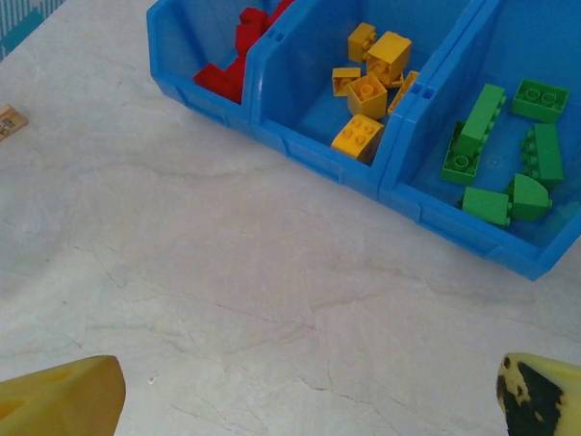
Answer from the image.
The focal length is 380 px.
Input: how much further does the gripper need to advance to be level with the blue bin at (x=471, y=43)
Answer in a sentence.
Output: Along where the gripper points, the separation between its tips and the blue bin at (x=471, y=43) is 30.4cm.
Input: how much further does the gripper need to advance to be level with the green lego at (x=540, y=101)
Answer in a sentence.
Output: Along where the gripper points, the separation between its tips and the green lego at (x=540, y=101) is 35.3cm.
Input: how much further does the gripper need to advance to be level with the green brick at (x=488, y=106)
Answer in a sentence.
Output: Along where the gripper points, the separation between its tips and the green brick at (x=488, y=106) is 30.6cm.
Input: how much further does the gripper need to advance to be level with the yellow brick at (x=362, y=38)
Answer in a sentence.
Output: Along where the gripper points, the separation between its tips and the yellow brick at (x=362, y=38) is 43.7cm.
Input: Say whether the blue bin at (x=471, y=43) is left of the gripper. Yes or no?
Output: no
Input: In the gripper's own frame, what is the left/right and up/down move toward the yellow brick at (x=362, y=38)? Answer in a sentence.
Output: The in-plane displacement from the gripper axis to the yellow brick at (x=362, y=38) amounts to 6.7cm to the right and 8.1cm up.
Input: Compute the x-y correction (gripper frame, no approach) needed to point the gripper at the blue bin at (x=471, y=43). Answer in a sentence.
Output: In the end effector's frame, pointing the fingers straight at the blue bin at (x=471, y=43) calls for a shift of 14.6cm to the right and 7.6cm up.
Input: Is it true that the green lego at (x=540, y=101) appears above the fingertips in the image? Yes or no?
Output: Yes.
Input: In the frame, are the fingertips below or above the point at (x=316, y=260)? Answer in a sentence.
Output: The fingertips appear below the point at (x=316, y=260) in the frame.
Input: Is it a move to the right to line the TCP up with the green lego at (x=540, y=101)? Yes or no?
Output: yes
